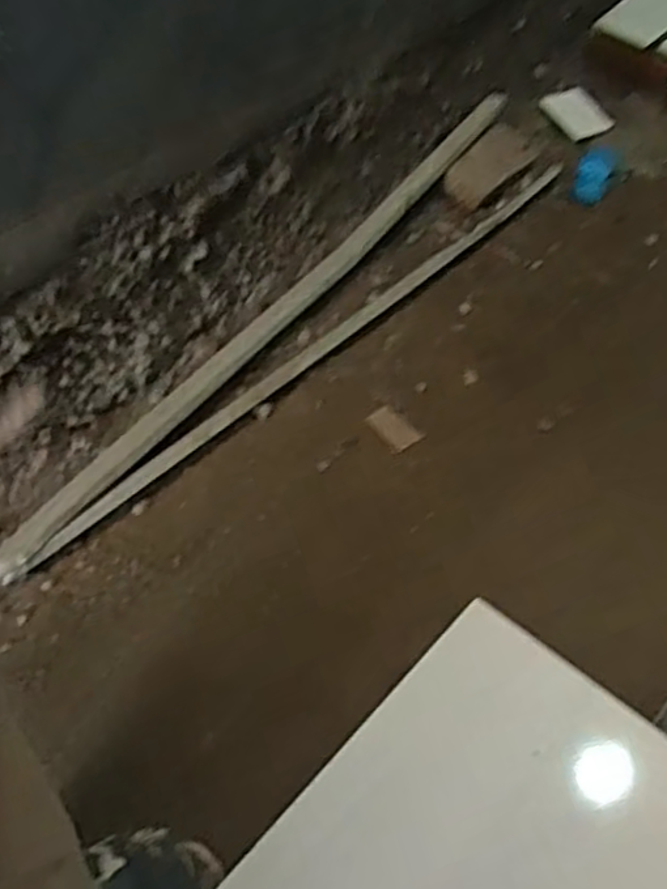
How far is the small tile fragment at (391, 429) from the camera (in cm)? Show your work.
Edges: (375, 410), (411, 446)
Actual span ≈ 6.5 cm
Span in the image = √((411 − 375)² + (446 − 410)²) = 51 px
Focal length ≈ 820 px
Distance from the camera = focal length × actual span / span in the image = 820 × 6.5 / 51 = 104.5 cm
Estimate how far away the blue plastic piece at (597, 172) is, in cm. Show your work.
Edges: (604, 147), (581, 204)
Actual span ≈ 11.2 cm
Span in the image = √((604 − 581)² + (204 − 147)²) = 61 px
Distance from the camera = focal length × actual span / span in the image = 820 × 11.2 / 61 = 150.6 cm
